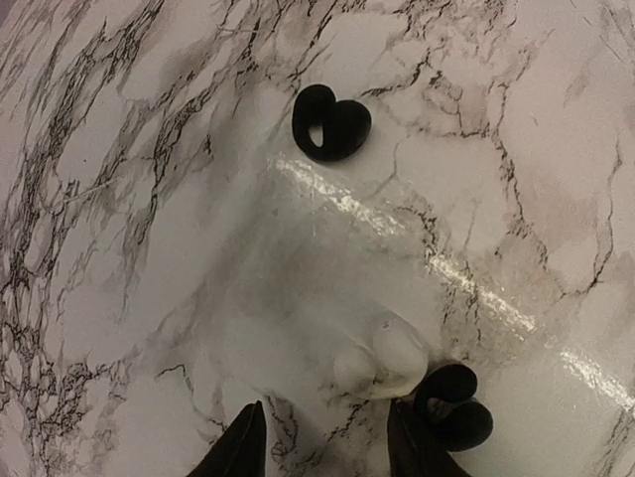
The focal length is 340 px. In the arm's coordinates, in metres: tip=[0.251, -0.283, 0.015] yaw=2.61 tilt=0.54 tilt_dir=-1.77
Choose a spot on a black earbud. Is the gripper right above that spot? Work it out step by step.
Black earbud: pixel (344, 119)
Where the gripper would land: (331, 410)
Gap right in the picture ≈ 0.008 m
Gap up in the picture ≈ 0.091 m
Picture right, in the arm's axes = (cos(yaw), sin(yaw)) = (cos(2.61), sin(2.61)) = (-0.862, 0.507)
Picture up, in the arm's axes = (-sin(yaw), cos(yaw)) = (-0.507, -0.862)
Move = gap right × picture right + gap up × picture up = 0.008 × (-0.862, 0.507) + 0.091 × (-0.507, -0.862) = (-0.053, -0.074) m
Target = tip + move = (0.251, -0.283) + (-0.053, -0.074) = (0.198, -0.357) m
Distance to move = √((-0.053)² + (-0.074)²) = 0.091 m
Lined up (within 0.02 m)? 0.091 ≥ 0.02, so no
